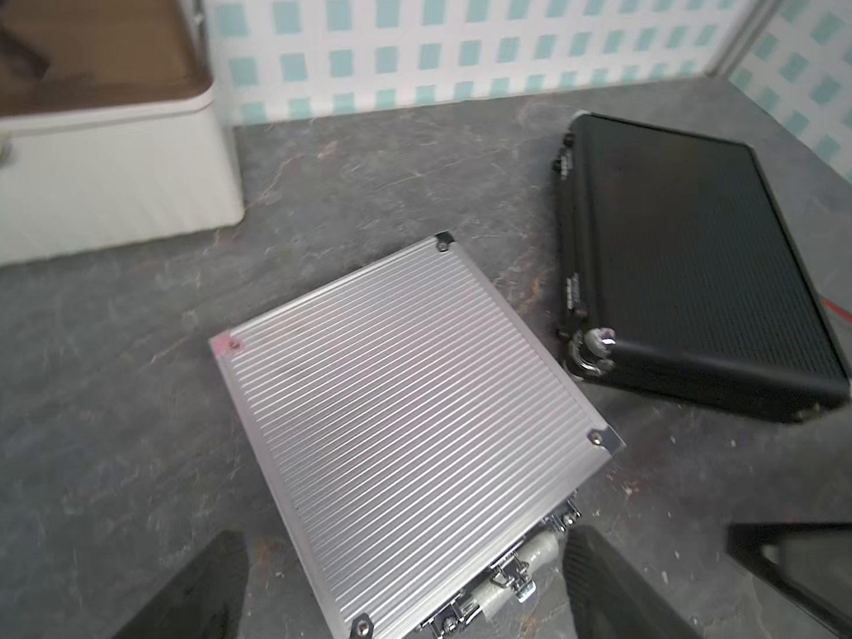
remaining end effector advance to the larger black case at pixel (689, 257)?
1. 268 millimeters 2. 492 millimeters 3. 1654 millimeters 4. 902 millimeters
1.
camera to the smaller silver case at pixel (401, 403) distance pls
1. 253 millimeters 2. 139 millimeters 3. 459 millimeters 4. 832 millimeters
1.
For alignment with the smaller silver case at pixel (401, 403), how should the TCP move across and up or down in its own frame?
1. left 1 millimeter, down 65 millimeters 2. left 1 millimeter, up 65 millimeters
1.
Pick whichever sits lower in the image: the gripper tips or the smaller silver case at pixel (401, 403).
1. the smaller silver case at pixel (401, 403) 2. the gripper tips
2.
